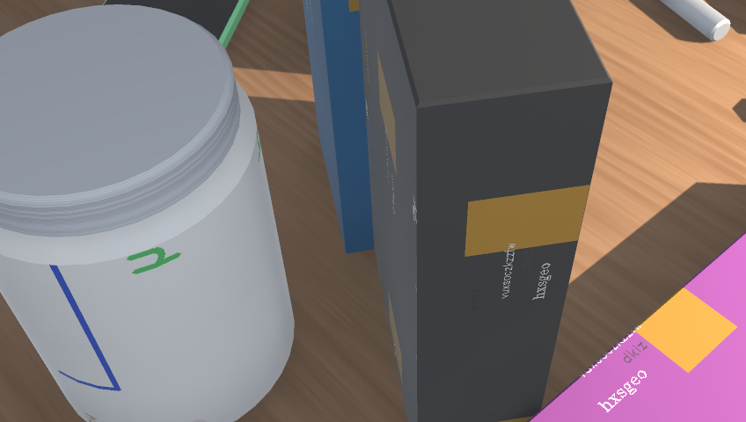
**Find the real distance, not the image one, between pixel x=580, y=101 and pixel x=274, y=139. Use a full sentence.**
Measured in 3D, the distance from pixel x=580, y=101 to pixel x=274, y=139 is 24.1 cm.

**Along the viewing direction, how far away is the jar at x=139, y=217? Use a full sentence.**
The camera is separated from the jar at x=139, y=217 by 21.5 cm.

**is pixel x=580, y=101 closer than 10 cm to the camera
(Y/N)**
N

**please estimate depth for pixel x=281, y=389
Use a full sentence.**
The picture puts pixel x=281, y=389 at a depth of 31.0 cm.

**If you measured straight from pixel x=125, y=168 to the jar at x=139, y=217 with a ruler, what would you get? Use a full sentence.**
A string stretched from pixel x=125, y=168 to the jar at x=139, y=217 would measure 1.3 cm.

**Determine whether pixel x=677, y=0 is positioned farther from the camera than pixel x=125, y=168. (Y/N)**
Y

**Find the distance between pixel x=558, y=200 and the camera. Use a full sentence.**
Along the camera's viewing axis, pixel x=558, y=200 is 19.3 cm out.

